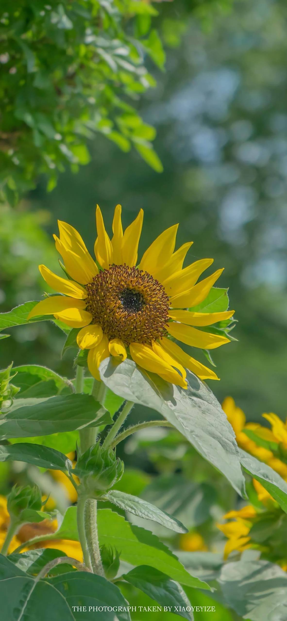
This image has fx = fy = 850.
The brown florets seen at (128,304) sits twenty-four inches from the camera.
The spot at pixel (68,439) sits twenty-seven inches from the camera.
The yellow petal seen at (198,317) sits twenty-four inches from the camera.
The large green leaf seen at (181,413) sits twenty-one inches from the camera.
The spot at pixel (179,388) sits twenty-two inches from the camera.
